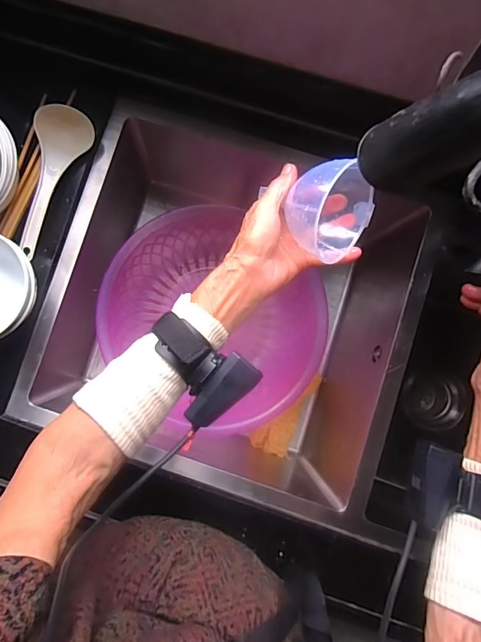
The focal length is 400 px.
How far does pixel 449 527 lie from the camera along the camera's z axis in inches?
15.10

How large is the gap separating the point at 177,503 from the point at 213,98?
0.529 metres

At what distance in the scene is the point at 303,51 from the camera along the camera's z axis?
421 millimetres

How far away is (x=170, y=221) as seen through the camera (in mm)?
603

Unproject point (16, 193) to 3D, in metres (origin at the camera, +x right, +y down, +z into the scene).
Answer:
(-0.300, -0.170, 0.485)

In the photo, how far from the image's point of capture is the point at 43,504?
0.252 metres

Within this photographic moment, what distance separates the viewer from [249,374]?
0.339 m

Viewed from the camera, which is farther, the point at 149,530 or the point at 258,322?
the point at 258,322

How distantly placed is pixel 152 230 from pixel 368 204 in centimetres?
33.9

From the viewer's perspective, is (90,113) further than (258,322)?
No

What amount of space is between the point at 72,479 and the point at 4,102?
2.198 ft

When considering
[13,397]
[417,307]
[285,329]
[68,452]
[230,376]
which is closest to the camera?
[68,452]

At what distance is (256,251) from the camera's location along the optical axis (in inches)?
13.61

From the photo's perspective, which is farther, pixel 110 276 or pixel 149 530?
pixel 110 276

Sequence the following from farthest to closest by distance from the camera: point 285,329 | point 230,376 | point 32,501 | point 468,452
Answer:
point 285,329 > point 468,452 > point 230,376 > point 32,501

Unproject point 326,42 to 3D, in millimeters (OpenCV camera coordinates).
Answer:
(84, -283, 402)

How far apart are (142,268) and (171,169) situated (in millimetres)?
204

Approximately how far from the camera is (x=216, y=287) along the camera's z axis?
13.61 inches

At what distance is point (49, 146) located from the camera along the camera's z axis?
473 millimetres

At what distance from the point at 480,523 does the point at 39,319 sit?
0.509 meters

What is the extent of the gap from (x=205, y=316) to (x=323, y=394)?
1.444 ft

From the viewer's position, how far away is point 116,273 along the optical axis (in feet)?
1.967

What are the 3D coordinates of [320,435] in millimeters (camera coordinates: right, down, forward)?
(130, 194, 708)
